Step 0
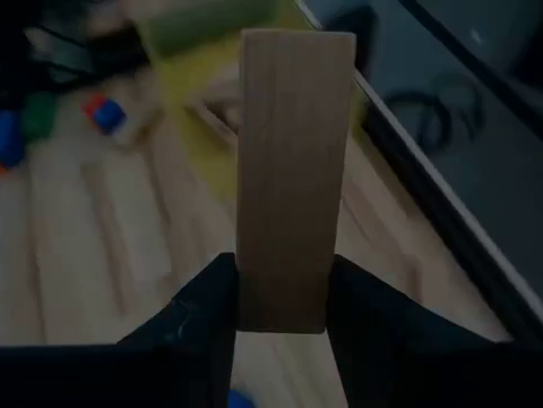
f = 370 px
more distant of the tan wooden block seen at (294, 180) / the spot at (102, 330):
The spot at (102, 330).
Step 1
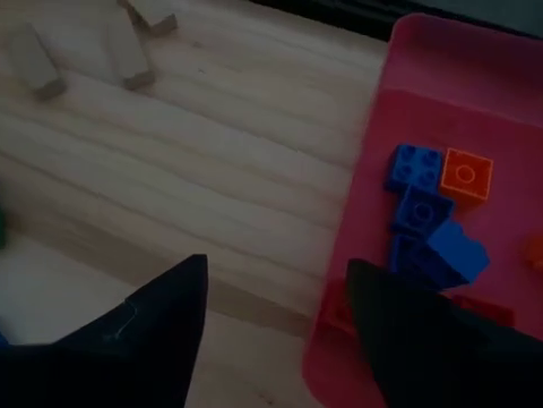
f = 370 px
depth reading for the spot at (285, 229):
27.4 cm.
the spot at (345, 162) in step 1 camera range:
29.4 cm.
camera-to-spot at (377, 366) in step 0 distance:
7.1 cm.
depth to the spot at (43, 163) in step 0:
43.8 cm.
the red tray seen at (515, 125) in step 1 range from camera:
31.0 cm.
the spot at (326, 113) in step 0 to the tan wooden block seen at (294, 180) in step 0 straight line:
1.7 cm.
